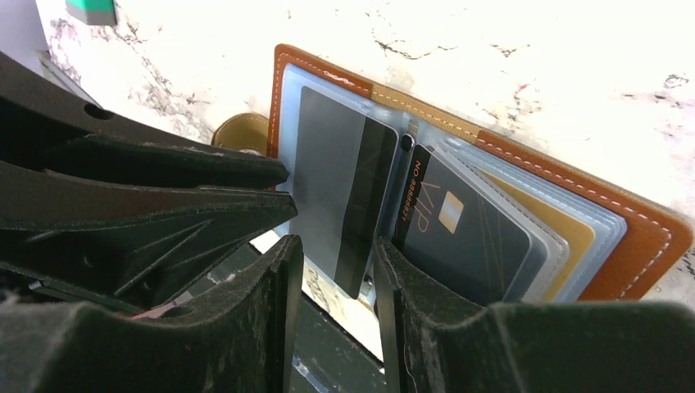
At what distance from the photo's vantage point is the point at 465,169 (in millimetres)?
111

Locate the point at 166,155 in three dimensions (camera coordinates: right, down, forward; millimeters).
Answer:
(-74, -18, 143)

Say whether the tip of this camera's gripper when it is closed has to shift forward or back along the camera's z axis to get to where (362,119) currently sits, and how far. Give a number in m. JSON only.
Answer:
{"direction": "back", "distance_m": 0.018}

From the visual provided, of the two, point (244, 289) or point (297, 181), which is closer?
point (244, 289)

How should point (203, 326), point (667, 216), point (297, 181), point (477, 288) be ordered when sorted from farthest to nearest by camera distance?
point (297, 181)
point (477, 288)
point (667, 216)
point (203, 326)

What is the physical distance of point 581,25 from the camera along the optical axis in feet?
0.291

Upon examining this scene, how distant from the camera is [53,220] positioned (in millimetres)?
102

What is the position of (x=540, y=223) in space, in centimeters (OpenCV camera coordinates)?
(5.4, 0.7, 10.0)

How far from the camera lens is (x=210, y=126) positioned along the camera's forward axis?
230 millimetres

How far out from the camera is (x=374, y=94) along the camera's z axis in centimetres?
13.2

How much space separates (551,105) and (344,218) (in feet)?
0.288

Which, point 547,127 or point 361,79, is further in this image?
point 361,79

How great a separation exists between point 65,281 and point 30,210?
0.033 meters

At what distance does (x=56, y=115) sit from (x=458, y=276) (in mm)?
149

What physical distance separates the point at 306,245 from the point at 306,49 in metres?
0.092

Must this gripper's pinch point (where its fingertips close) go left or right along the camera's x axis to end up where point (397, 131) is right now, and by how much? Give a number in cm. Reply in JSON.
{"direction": "right", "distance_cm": 2.2}

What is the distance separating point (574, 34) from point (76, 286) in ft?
0.570

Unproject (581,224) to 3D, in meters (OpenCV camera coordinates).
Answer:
(0.061, 0.007, 0.093)

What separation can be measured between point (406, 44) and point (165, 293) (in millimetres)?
143

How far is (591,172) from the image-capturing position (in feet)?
0.318

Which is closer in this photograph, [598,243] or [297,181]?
[598,243]

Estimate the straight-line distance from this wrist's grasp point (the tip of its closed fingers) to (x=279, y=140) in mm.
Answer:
59

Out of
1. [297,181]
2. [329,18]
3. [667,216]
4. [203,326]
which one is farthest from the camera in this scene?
[297,181]

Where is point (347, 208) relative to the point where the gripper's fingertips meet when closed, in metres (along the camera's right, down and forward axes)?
(0.004, -0.015, 0.002)

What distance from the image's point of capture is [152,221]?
12.8 cm

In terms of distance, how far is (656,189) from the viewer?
0.089 meters

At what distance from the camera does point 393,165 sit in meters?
0.128
